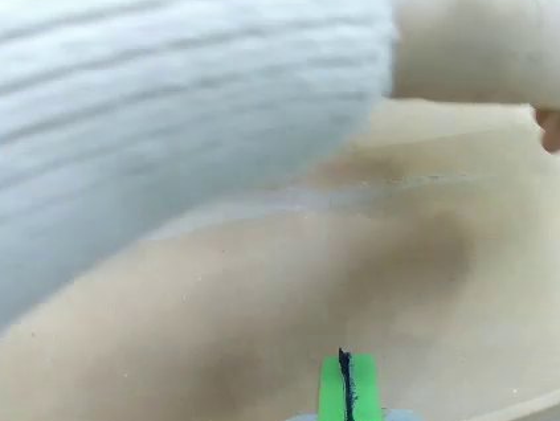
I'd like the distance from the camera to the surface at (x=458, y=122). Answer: 221 mm
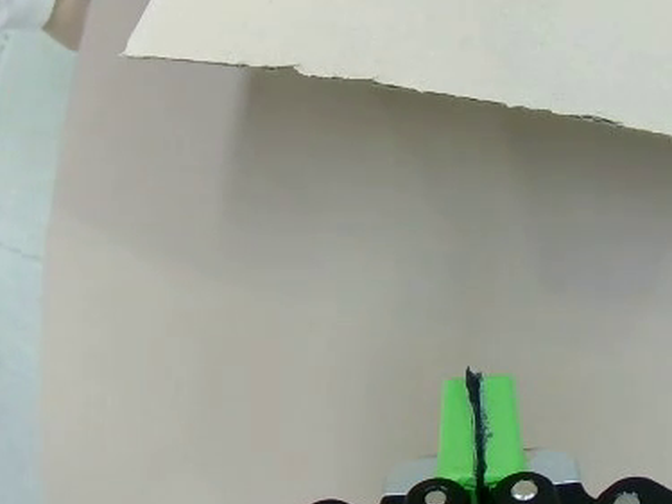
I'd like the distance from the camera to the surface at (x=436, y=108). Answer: 352 mm
